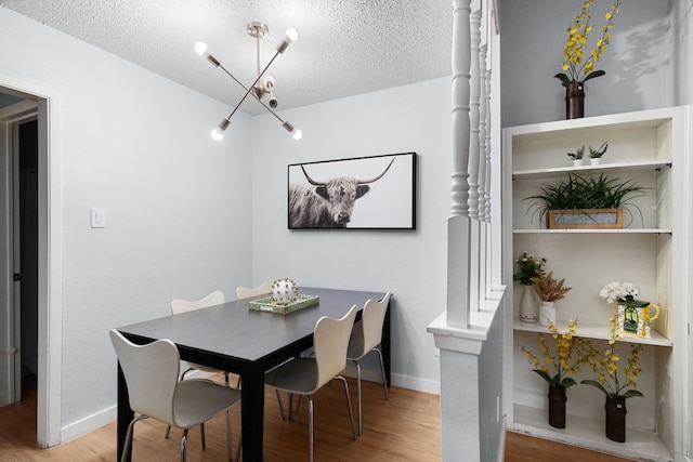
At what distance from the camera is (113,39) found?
2.15 m

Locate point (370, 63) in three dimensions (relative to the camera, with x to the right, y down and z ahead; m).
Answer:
(0.17, -1.16, 2.47)

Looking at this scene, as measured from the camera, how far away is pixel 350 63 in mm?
2467

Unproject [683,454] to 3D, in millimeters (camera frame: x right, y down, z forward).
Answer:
(1678, 1115, 1782)

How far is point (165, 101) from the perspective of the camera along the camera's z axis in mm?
2697

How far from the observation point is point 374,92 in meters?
2.96

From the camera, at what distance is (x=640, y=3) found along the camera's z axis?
2082 millimetres

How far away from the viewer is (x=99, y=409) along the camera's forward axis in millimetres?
2258

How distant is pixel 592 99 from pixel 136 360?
2.79 metres

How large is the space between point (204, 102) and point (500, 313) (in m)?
2.76

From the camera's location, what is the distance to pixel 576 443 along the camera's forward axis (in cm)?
202

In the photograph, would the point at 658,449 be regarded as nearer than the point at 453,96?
No

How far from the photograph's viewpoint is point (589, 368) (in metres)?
2.19

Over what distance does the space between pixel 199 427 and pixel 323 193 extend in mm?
1933

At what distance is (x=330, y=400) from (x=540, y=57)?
9.00 ft

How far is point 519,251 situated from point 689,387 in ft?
3.39

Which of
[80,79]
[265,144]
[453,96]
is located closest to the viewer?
[453,96]

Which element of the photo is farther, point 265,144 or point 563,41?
point 265,144

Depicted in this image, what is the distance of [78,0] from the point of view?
178cm

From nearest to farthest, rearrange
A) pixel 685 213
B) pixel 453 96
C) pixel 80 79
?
1. pixel 453 96
2. pixel 685 213
3. pixel 80 79

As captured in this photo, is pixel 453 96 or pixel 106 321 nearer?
pixel 453 96

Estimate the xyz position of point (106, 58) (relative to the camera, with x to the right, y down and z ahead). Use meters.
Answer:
(-1.54, -1.11, 2.30)

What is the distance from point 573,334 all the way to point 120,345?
89.2 inches
